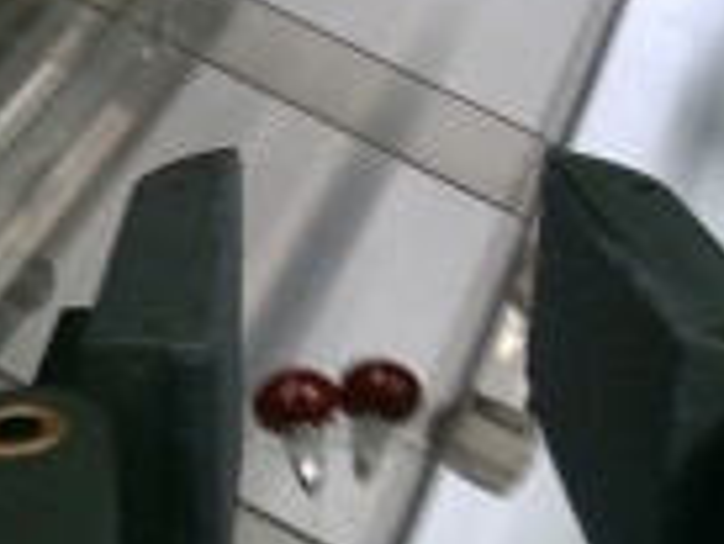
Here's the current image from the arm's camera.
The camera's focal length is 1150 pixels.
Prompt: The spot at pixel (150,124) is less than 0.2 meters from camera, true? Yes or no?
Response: no

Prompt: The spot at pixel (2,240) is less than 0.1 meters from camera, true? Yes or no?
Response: no

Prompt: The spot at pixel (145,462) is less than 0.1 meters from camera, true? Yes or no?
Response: yes

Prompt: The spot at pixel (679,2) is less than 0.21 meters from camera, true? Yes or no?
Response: no

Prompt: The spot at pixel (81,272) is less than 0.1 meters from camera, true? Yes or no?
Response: no

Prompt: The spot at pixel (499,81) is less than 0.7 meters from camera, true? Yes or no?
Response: yes

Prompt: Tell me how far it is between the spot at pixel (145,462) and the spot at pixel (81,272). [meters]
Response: Roughly 0.165 meters.

